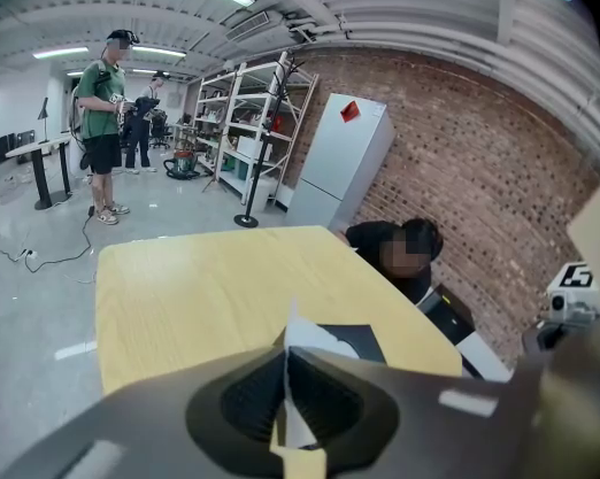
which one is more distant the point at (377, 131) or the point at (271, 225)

the point at (271, 225)

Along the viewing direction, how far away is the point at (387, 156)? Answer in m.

approximately 1.71 m

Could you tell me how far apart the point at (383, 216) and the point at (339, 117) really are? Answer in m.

approximately 1.08 m

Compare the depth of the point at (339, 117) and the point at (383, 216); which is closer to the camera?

the point at (339, 117)

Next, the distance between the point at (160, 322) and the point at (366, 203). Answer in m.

approximately 2.07 m

